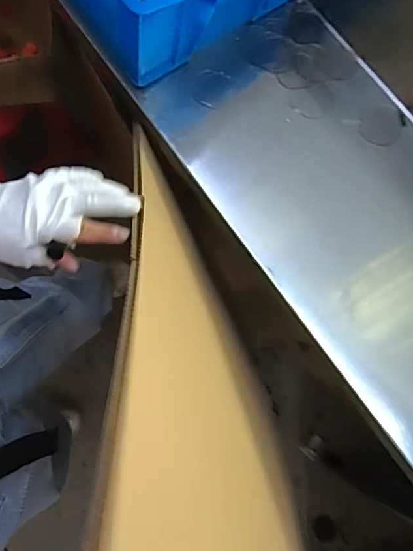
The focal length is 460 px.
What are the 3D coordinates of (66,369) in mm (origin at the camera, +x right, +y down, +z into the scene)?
(-427, 279, 1294)

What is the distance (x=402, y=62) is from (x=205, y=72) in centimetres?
36.9

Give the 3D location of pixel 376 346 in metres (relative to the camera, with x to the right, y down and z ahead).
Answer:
(0.287, 0.129, 0.889)

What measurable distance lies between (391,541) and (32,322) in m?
1.099

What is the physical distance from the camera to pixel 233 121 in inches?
26.42

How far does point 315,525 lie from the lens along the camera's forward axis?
131.4 centimetres

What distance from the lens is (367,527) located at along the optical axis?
4.150 ft

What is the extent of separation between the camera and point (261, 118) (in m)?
0.671

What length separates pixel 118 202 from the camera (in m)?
0.424

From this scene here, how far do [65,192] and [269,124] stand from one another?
0.359 m

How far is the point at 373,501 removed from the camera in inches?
49.80

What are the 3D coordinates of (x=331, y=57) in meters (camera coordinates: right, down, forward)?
(0.165, -0.310, 0.701)

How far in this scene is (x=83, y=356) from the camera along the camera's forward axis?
1.310 meters

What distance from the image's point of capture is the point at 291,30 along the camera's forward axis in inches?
27.70

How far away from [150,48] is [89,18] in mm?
124

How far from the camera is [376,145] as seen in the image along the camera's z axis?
691 mm
